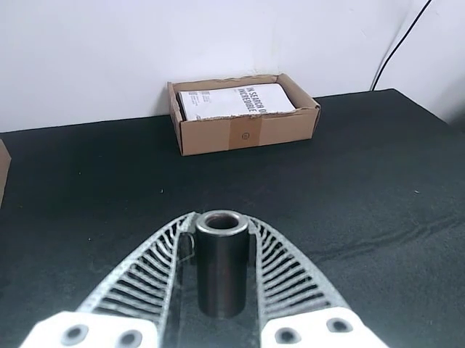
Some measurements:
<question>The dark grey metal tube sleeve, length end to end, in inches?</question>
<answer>1.6in.</answer>
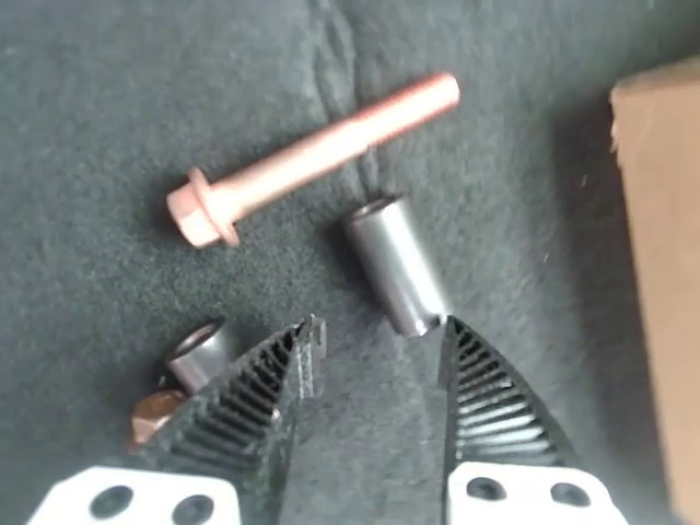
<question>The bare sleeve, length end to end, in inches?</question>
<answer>1.4in.</answer>
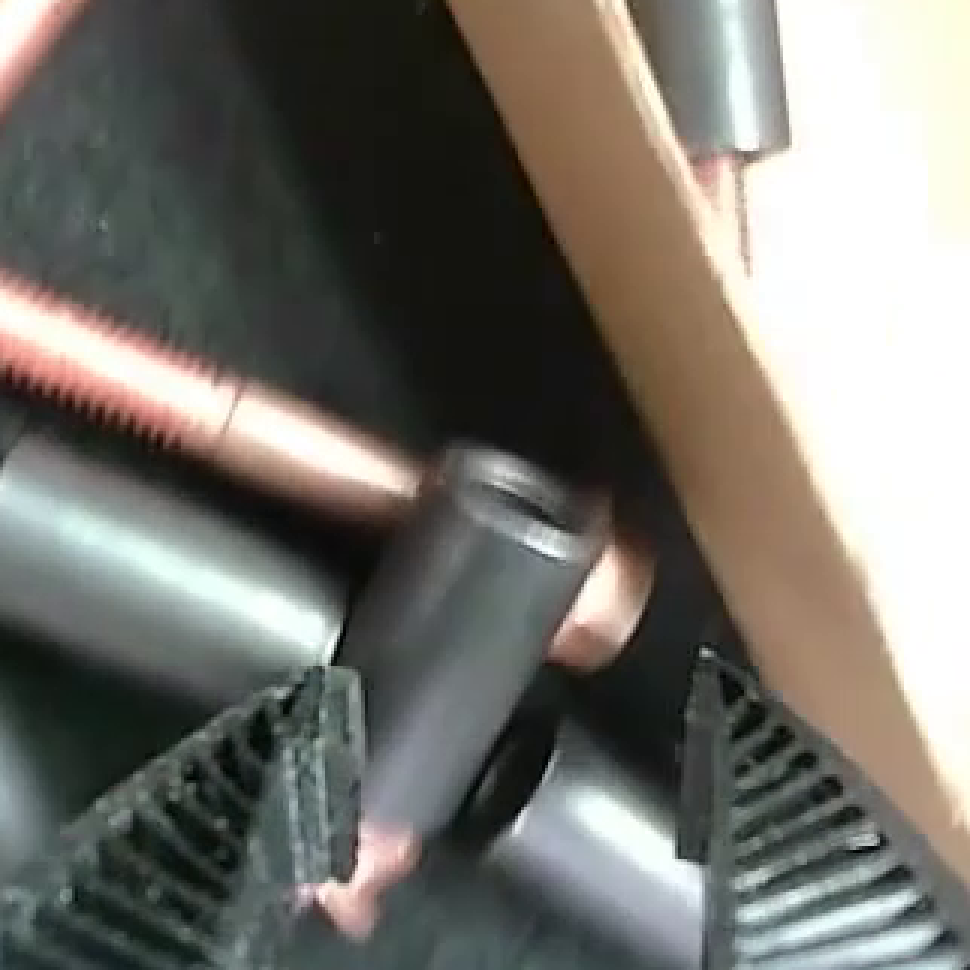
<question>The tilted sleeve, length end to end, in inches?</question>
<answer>1.3in.</answer>
